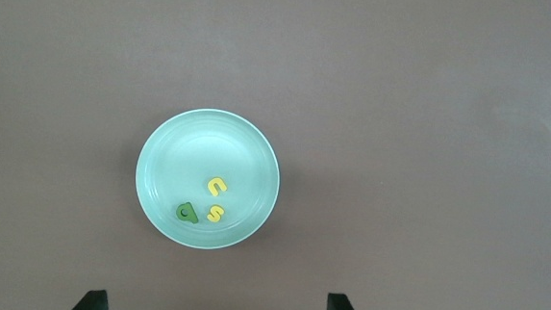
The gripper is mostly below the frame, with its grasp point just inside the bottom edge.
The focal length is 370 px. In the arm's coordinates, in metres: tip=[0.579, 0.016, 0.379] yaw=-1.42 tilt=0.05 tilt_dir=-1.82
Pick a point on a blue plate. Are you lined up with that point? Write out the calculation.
Blue plate: at (208, 172)
Where the gripper would land: (223, 173)
Gap right in the picture ≈ -0.022 m
Gap up in the picture ≈ 0.001 m
Picture right, in the arm's axes = (cos(yaw), sin(yaw)) = (cos(-1.42), sin(-1.42)) = (0.150, -0.989)
Picture up, in the arm's axes = (-sin(yaw), cos(yaw)) = (0.989, 0.150)
Move = gap right × picture right + gap up × picture up = -0.022 × (0.150, -0.989) + 0.001 × (0.989, 0.150) = (-0.002, 0.022) m
Target = tip + move = (0.579, 0.016) + (-0.002, 0.022) = (0.577, 0.038) m
Distance to move = √((-0.002)² + 0.022²) = 0.022 m
Lined up (within 0.02 m)? 0.022 ≥ 0.02, so no
